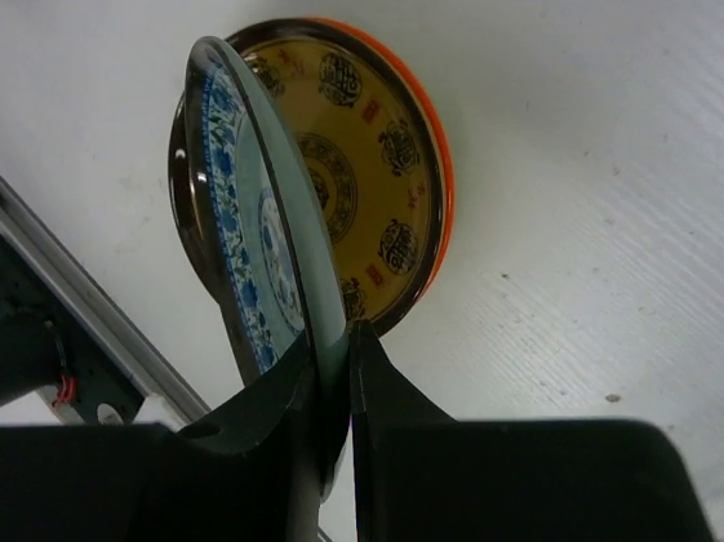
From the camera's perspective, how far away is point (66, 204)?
363 mm

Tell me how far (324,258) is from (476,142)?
12.6cm

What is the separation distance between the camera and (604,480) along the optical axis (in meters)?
0.031

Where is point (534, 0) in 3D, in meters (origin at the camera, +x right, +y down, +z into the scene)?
(0.066, -0.104, 0.193)

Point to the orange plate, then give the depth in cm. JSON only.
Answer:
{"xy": [444, 177], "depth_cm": 19.7}

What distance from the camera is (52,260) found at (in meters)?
0.394

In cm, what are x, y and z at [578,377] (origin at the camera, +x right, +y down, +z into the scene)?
(9.7, 4.7, 22.8)

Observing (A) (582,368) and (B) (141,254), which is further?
(B) (141,254)

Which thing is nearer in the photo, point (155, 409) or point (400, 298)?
point (400, 298)

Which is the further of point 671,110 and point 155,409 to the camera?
point 155,409

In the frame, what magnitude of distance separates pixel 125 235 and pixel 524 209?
261 mm

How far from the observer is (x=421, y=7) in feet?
0.698

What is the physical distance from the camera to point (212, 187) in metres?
0.214

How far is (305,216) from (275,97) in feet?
0.442

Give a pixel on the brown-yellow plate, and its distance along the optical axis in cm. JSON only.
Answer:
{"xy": [356, 170], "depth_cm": 22.5}

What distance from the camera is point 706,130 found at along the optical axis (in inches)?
7.11

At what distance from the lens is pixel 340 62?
209mm

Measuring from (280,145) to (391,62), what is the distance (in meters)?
0.095

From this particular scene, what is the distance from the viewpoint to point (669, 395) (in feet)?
0.696
